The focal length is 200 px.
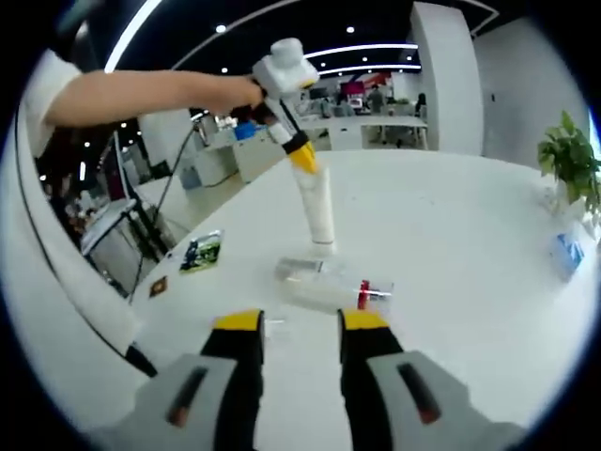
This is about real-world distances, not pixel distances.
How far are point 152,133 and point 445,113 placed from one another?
527.6 cm

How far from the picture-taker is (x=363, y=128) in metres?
2.104

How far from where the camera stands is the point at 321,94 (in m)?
4.610

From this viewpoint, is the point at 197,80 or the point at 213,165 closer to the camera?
the point at 197,80

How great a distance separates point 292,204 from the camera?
0.592 metres

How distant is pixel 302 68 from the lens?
189mm

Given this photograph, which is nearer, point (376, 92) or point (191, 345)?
point (191, 345)

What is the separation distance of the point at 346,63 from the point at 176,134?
4936mm

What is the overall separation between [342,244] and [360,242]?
1.45 inches

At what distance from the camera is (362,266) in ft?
1.095

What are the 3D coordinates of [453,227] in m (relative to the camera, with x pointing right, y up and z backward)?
(0.342, -0.010, -0.349)

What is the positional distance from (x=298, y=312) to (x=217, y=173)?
3.750 meters

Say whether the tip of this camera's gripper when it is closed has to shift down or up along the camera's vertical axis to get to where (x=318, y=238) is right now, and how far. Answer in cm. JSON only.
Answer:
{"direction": "up", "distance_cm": 2.8}

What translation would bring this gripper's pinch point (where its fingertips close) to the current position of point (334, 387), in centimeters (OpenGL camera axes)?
(2.8, -14.3, -4.5)

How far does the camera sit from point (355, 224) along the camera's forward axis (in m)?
0.445

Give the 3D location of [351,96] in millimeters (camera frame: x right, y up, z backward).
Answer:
(1192, 3044, -3898)

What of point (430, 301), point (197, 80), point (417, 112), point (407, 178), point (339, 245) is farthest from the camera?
point (417, 112)

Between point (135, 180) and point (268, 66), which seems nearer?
point (268, 66)

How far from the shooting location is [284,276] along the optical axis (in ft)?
1.110

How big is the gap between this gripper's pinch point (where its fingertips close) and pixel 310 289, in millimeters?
176

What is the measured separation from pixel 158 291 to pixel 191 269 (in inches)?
4.42

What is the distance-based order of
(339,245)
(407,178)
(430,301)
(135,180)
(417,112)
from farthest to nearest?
1. (135,180)
2. (417,112)
3. (407,178)
4. (339,245)
5. (430,301)

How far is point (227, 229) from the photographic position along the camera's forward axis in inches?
21.48

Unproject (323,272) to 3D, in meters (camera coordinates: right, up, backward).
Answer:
(0.035, -0.080, -0.310)

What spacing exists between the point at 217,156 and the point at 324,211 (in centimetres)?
369.8

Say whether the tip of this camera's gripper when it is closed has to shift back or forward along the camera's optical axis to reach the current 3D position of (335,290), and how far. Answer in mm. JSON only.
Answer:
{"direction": "forward", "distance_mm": 147}

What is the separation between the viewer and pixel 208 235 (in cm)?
54.1
